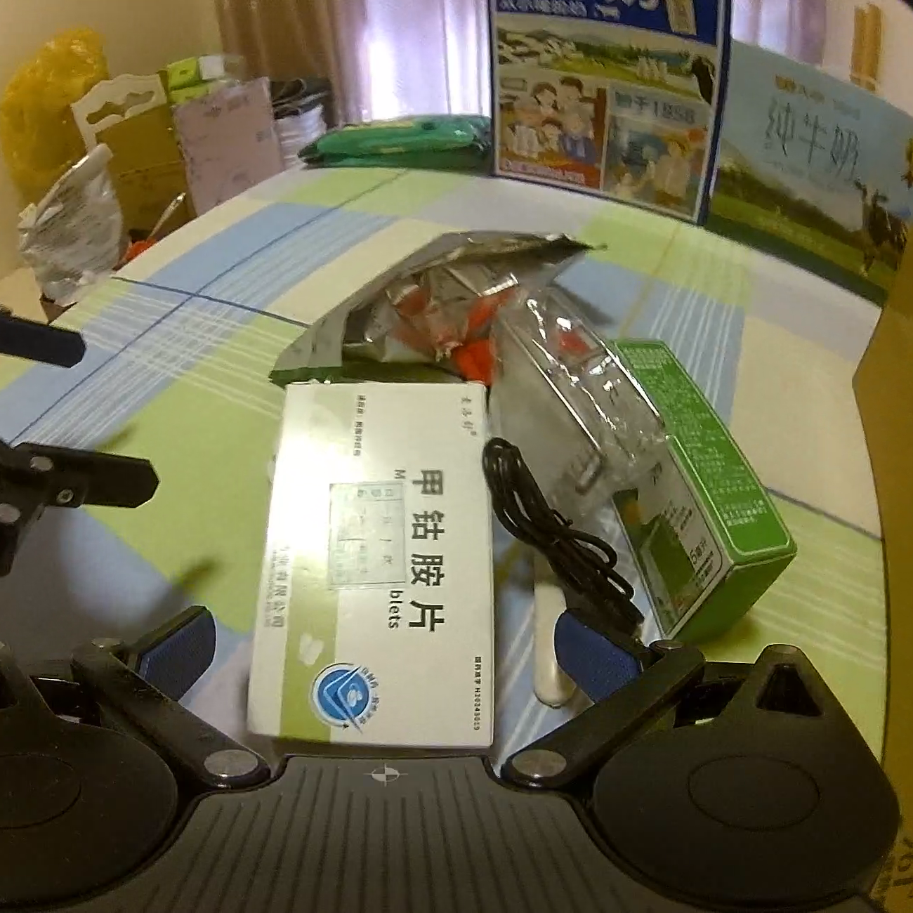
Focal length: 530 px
Is the white medicine box @ <378, 548> more than 100 mm wide, edge to edge? No
Which is closest to the camera between the silver foil pouch and the green box @ <708, 478>? green box
Tell me the distance from the camera to the white medicine box @ <378, 548>. In mm, please. 155
How far apart are the green box @ <708, 478> and the silver foil pouch @ <442, 280> in real space, point to point in mm? 159
